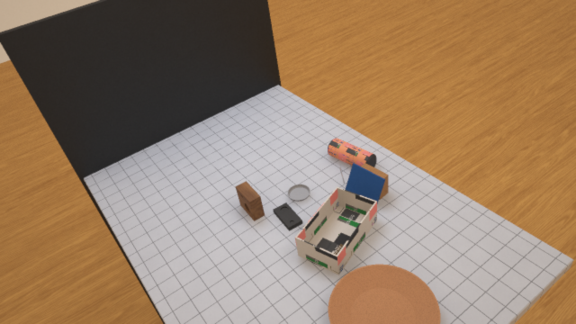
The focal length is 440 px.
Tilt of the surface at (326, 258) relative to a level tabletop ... 90°
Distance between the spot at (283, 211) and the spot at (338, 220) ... 139mm
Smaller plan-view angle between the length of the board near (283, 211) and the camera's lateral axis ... 59°
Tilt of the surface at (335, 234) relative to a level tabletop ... 0°
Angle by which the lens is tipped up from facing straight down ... 51°
